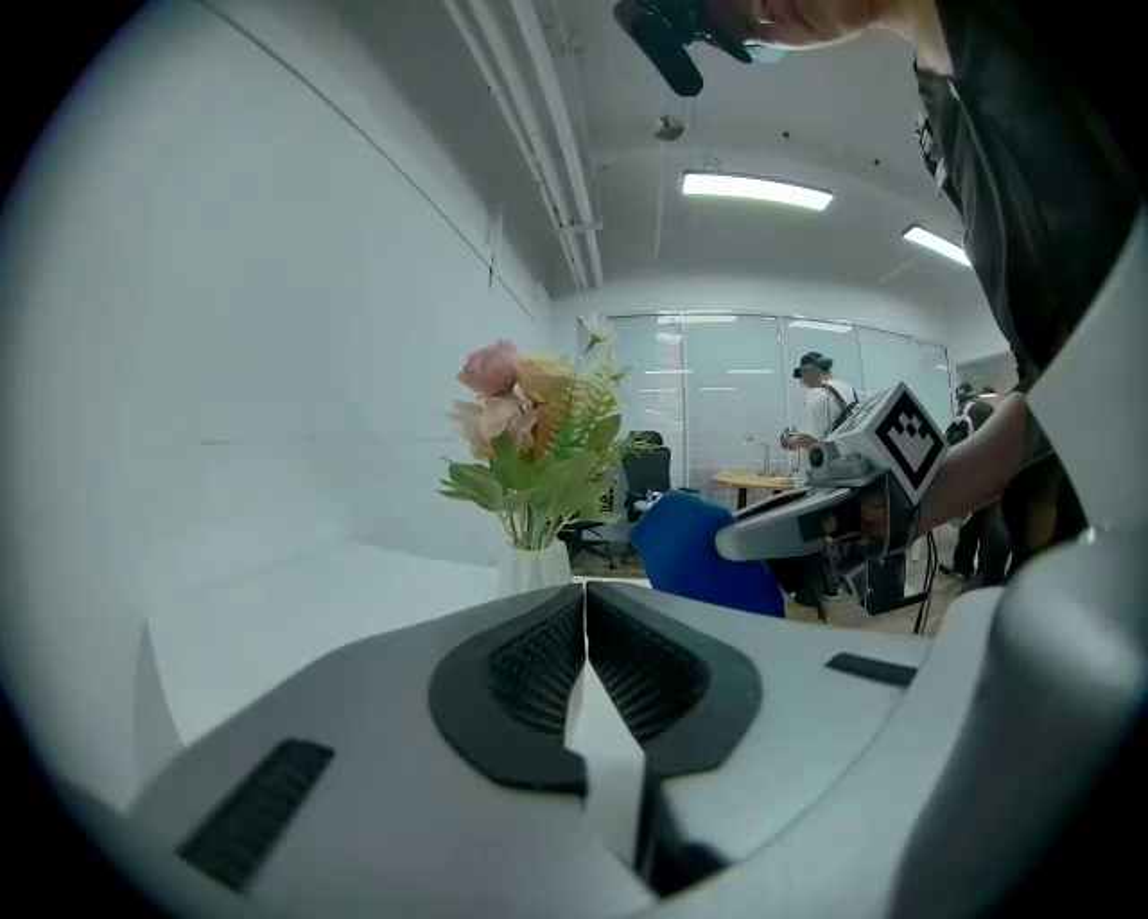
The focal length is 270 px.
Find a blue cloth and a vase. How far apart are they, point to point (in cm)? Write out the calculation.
Blue cloth: pixel (687, 557), depth ≈ 16.4 cm
Vase: pixel (524, 573), depth ≈ 17.0 cm
Gap in the image plane ≈ 10.8 cm
Depth gap = 17.0 - 16.4 = 0.6 cm
Distance = sqrt(gap in the image plane^2 + depth gap^2) = sqrt(10.8^2 + 0.6^2) = 10.8 cm
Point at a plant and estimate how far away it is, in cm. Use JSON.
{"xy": [540, 426], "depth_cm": 16.8}
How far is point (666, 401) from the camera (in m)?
2.594
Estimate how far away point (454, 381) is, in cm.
123.6
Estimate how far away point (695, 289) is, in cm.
245.9
